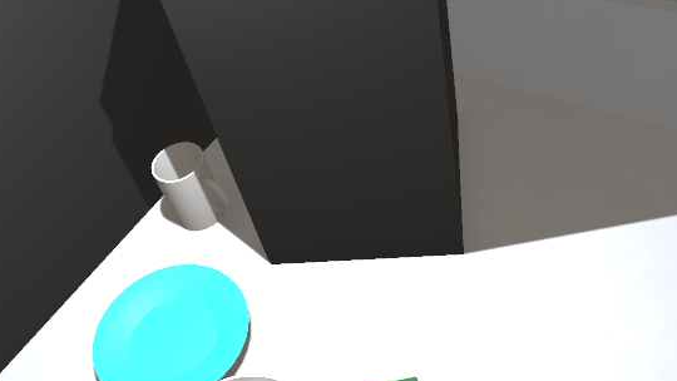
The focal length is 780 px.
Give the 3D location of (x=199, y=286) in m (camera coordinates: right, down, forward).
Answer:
(-0.176, 0.122, 0.981)

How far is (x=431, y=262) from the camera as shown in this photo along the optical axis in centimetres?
95.6

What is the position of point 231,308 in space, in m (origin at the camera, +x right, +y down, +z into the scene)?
(-0.131, 0.145, 0.947)

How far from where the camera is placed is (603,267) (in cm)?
91.0

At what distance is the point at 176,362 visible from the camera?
3.015 ft

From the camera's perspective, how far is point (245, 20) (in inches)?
28.05

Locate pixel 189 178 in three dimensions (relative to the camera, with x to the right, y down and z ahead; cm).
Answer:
(-19.0, -1.5, 98.9)

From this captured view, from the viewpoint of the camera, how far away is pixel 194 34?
72.7cm

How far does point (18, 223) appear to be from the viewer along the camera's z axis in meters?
1.129

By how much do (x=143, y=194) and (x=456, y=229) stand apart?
633 mm

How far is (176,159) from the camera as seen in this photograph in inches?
41.27

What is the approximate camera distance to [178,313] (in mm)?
966

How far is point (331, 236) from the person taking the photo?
3.100 ft
